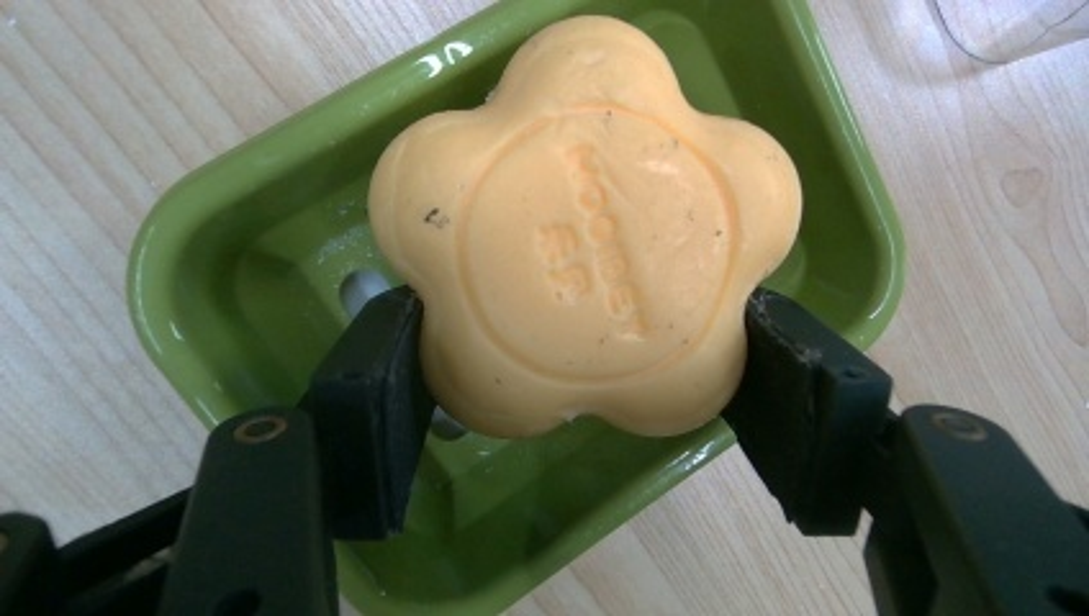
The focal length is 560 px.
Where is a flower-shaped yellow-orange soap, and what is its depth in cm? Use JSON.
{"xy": [586, 209], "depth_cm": 6.4}
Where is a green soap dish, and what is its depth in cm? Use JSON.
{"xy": [255, 242], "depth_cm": 10.8}
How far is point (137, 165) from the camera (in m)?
0.11
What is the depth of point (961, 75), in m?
0.15
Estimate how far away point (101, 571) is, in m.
0.06
